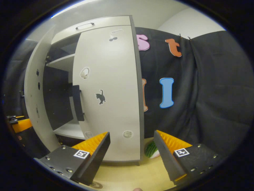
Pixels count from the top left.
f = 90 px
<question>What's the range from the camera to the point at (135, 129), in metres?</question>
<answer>0.311</answer>
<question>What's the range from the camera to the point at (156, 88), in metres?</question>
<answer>0.642</answer>
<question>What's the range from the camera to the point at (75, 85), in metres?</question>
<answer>0.248</answer>
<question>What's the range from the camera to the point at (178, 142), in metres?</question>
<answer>0.087</answer>
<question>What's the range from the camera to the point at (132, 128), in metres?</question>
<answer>0.310</answer>
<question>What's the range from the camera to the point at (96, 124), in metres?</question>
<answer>0.301</answer>
